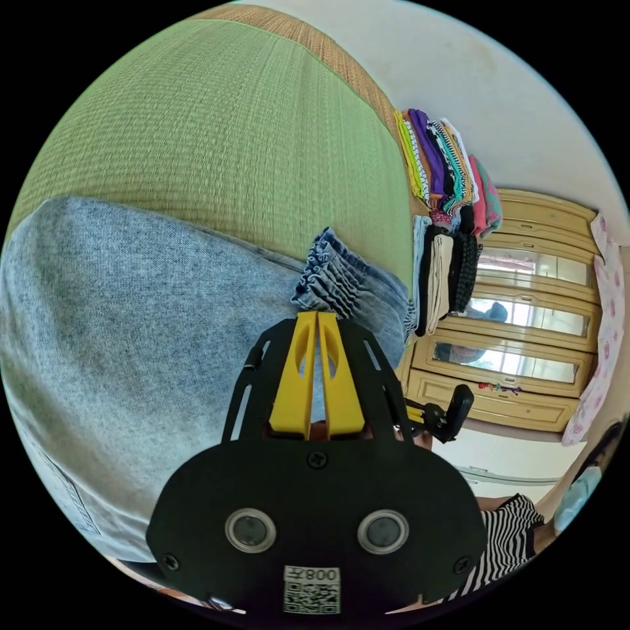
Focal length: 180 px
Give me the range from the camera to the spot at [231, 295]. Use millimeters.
Relative to the camera, the spot at [231, 295] sits at a depth of 135 mm.
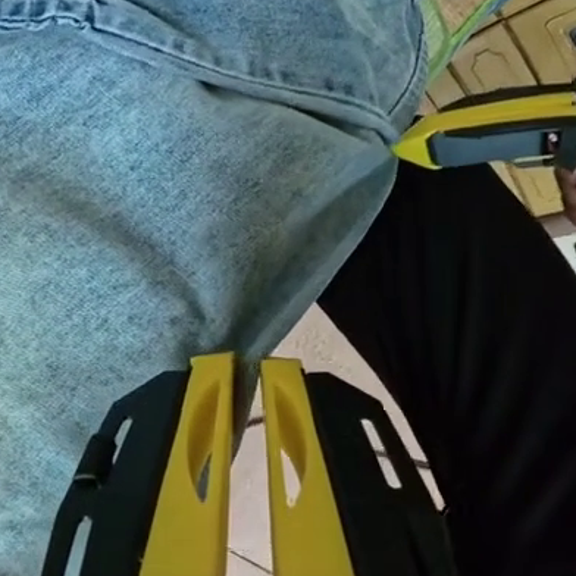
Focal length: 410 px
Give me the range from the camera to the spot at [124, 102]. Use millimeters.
Relative to the camera, the spot at [124, 102] sits at a depth of 216 mm.
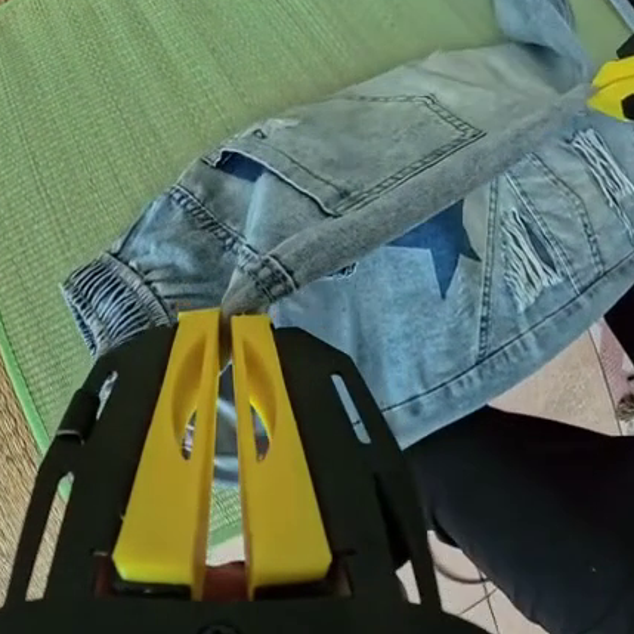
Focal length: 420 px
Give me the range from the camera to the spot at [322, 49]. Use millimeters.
Relative to the camera, the spot at [322, 49] sits at a depth of 444 mm.
